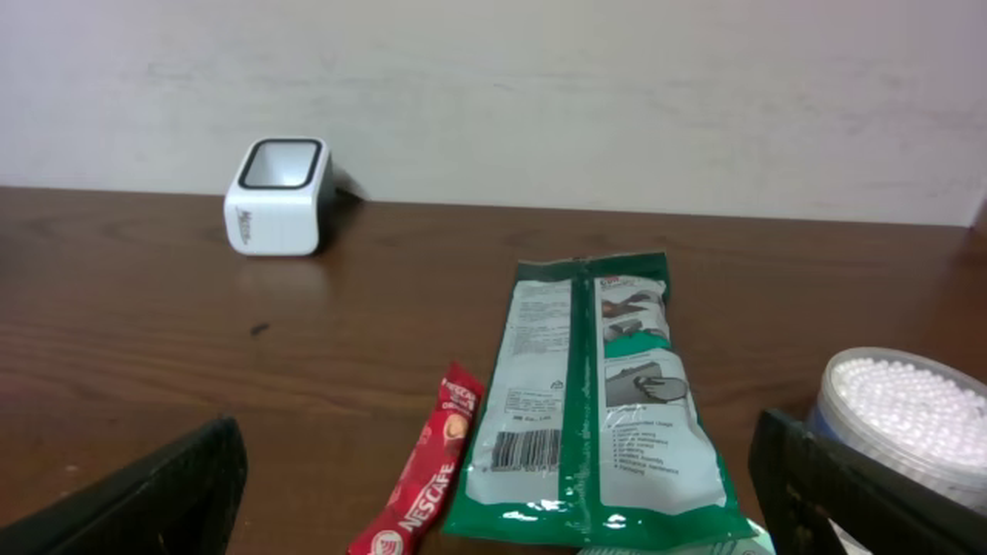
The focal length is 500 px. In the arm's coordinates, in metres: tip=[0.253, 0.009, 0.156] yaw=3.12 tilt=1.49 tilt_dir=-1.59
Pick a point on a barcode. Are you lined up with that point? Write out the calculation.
Barcode: at (526, 449)
Spot straight below the gripper: below the image
Gap right in the image ≈ 0.019 m
Gap up in the image ≈ 0.124 m
Image right, in the arm's axes = (cos(yaw), sin(yaw)) = (cos(3.12), sin(3.12)) = (-1.000, 0.022)
Image up, in the arm's axes = (-sin(yaw), cos(yaw)) = (-0.022, -1.000)
Move = gap right × image right + gap up × image up = 0.019 × (-1.000, 0.022) + 0.124 × (-0.022, -1.000) = (-0.022, -0.124) m
Goal = tip + move = (0.253, 0.009) + (-0.022, -0.124) = (0.231, -0.115) m
Distance to move = √((-0.022)² + (-0.124)²) = 0.126 m
Lined up (within 0.02 m)? 0.126 ≥ 0.02, so no
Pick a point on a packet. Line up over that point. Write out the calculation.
Packet: at (443, 438)
Spot straight below the gripper: below the image
Gap right in the image ≈ -0.028 m
Gap up in the image ≈ 0.144 m
Image right, in the arm's axes = (cos(yaw), sin(yaw)) = (cos(3.12), sin(3.12)) = (-1.000, 0.022)
Image up, in the arm's axes = (-sin(yaw), cos(yaw)) = (-0.022, -1.000)
Move = gap right × image right + gap up × image up = -0.028 × (-1.000, 0.022) + 0.144 × (-0.022, -1.000) = (0.025, -0.145) m
Goal = tip + move = (0.253, 0.009) + (0.025, -0.145) = (0.278, -0.136) m
Distance to move = √(0.025² + (-0.145)²) = 0.147 m
Lined up before the move (within 0.02 m)? 0.147 ≥ 0.02, so no
